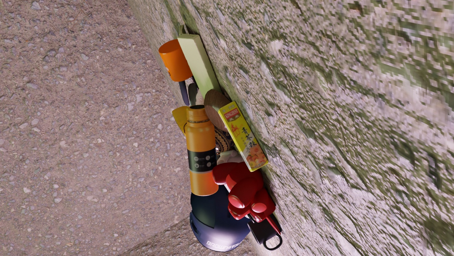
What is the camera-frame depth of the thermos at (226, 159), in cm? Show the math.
Edge pixels: (240, 154), (225, 187)
Physical size across the view ≈ 10.7 cm
Size in the image = √((240 - 225)² + (187 - 154)²) = 36 px
Focal length ≈ 330 px
Distance = focal length · physical size / size in the image = 330 · 10.7 / 36 = 98.1 cm
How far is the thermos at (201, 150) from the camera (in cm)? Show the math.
Edge pixels: (196, 105), (206, 196)
Physical size across the view ≈ 24.0 cm
Size in the image = √((206 - 196)² + (196 - 105)²) = 92 px
Distance = focal length · physical size / size in the image = 330 · 24.0 / 92 = 86.1 cm
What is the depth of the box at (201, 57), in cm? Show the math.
Edge pixels: (183, 25), (210, 89)
Physical size across the view ≈ 16.8 cm
Size in the image = √((210 - 183)² + (89 - 25)²) = 69 px
Distance = focal length · physical size / size in the image = 330 · 16.8 / 69 = 80.3 cm
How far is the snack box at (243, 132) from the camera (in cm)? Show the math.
Edge pixels: (225, 105), (260, 168)
Physical size across the view ≈ 15.0 cm
Size in the image = √((260 - 225)² + (168 - 105)²) = 72 px
Distance = focal length · physical size / size in the image = 330 · 15.0 / 72 = 68.8 cm
